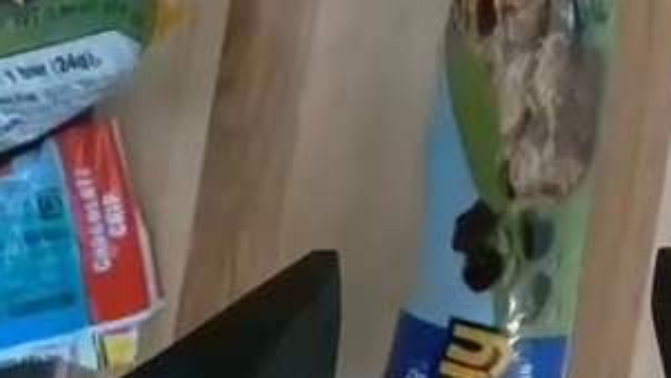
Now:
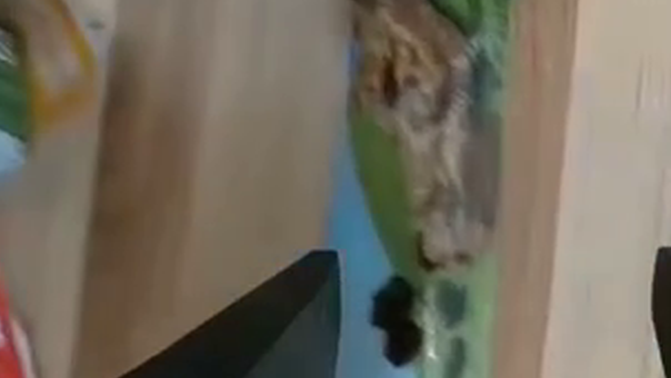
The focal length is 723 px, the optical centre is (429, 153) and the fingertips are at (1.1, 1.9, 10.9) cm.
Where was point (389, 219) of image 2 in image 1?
[478, 145]
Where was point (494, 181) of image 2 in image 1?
[592, 115]
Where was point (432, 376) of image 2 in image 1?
[510, 307]
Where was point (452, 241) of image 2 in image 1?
[539, 171]
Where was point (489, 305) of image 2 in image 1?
[579, 241]
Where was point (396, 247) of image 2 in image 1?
[482, 173]
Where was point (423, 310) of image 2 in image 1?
[506, 238]
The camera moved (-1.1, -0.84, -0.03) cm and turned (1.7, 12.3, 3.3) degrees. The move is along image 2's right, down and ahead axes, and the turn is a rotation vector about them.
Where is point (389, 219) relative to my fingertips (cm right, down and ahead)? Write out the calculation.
Same point in image 1: (478, 145)
Lens distortion: small
Without the rotation = (478, 145) rotated by (-1.7, -12.3, -3.3) degrees = (322, 168)
Parallax in x = 322 − 389 = -67 px
Pixels from centre = 322 − 429 = -107 px
Depth = (focal length × move right − pixels from centre × move ahead) / parallax = (723 × (-1.1) − (-107) × (-0.03)) / (-67) = (-795.3 − 3.21) / (-67) = -798.51 / (-67) = 11.9 cm
Right of the camera = (x − centre x) × depth / focal length = (389 − 429) × 11.9 / 723 = -0.7 cm
Down from the camera = (y − centre y) × depth / focal length = (219 − 153) × 11.9 / 723 = 1.1 cm
From the fingertips = (right, down, depth) − fingertips = (-0.7, 1.1, 11.9) − (1.1, 1.9, 10.9) = (-1.8, -0.8, 1.0) cm
Between the fingers? maybe
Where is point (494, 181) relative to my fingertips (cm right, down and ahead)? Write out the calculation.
Same point in image 1: (592, 115)
Lens distortion: small
Without the rotation = (592, 115) rotated by (-1.7, -12.3, -3.3) degrees = (432, 133)
Parallax in x = 432 − 494 = -62 px
Pixels from centre = 432 − 429 = 3 px
Depth = (focal length × move right − pixels from centre × move ahead) / parallax = (723 × (-1.1) − 3 × (-0.03)) / (-62) = (-795.3 − (-0.09)) / (-62) = -795.21 / (-62) = 12.8 cm
Right of the camera = (x − centre x) × depth / focal length = (494 − 429) × 12.8 / 723 = 1.2 cm
Down from the camera = (y − centre y) × depth / focal length = (181 − 153) × 12.8 / 723 = 0.5 cm
From the fingertips = (right, down, depth) − fingertips = (1.2, 0.5, 12.8) − (1.1, 1.9, 10.9) = (0.1, -1.4, 1.9) cm
Between the fingers? no
